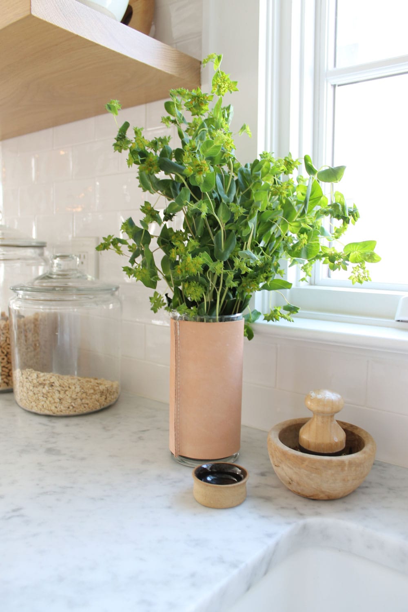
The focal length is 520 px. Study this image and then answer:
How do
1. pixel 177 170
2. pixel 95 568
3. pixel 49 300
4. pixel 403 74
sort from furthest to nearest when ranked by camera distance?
pixel 49 300 → pixel 403 74 → pixel 177 170 → pixel 95 568

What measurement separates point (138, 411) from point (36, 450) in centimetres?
28

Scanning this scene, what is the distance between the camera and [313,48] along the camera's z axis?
1.06 m

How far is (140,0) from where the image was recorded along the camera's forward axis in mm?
1151

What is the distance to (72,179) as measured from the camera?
1438 millimetres

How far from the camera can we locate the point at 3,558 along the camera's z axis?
1.97 feet

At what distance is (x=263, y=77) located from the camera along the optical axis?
102 centimetres

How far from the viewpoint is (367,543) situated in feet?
2.23

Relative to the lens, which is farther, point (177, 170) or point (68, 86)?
point (68, 86)

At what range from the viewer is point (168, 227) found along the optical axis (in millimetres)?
1194

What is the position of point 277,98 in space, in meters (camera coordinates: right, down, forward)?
(0.15, -0.41, 1.04)

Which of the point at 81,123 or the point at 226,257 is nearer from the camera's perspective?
the point at 226,257

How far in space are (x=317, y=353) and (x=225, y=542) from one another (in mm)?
417

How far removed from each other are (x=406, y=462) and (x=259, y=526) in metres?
0.33

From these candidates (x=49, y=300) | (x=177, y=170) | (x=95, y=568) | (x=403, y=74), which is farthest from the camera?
(x=49, y=300)

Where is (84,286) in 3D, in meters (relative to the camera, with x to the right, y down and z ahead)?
(-0.26, -0.04, 1.16)

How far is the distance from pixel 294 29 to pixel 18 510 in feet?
3.20

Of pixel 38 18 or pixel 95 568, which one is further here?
pixel 38 18

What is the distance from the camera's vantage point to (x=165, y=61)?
102 centimetres

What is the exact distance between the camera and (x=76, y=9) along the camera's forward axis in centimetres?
88

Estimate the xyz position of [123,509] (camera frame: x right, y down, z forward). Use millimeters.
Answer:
(-110, 279, 718)

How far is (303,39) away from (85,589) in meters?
1.01

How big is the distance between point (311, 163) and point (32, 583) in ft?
2.17
